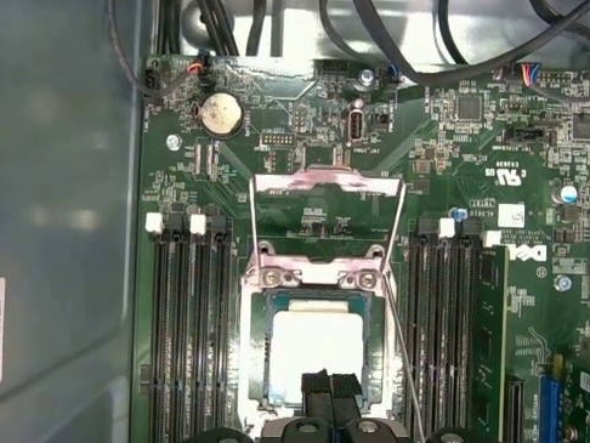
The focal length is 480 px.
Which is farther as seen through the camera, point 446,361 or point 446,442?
point 446,361

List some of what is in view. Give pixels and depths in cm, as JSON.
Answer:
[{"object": "case wall", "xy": [38, 155], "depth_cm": 15.0}, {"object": "cpu", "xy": [316, 347], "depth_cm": 23.0}, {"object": "open bracket", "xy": [327, 203], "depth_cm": 23.9}]

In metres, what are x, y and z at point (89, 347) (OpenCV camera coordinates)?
(-0.084, 0.051, 0.197)

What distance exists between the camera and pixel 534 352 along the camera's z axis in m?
0.237

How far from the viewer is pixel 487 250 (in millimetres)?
222

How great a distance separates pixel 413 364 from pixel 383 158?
10.3 centimetres

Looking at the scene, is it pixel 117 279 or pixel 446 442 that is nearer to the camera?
pixel 446 442

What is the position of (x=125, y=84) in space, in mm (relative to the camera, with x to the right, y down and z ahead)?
(-79, -64, 222)

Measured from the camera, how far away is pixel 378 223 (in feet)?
0.782

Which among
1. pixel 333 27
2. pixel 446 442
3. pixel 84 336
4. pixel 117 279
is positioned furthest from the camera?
pixel 333 27

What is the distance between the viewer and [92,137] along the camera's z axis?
19.1 centimetres

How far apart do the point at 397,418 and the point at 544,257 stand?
0.354ft

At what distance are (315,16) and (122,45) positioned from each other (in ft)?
0.340

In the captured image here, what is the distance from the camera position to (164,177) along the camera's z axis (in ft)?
0.789

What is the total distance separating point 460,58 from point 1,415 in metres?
0.241

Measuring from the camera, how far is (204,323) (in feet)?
0.778

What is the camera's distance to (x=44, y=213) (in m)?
0.157

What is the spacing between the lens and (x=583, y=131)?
0.774ft
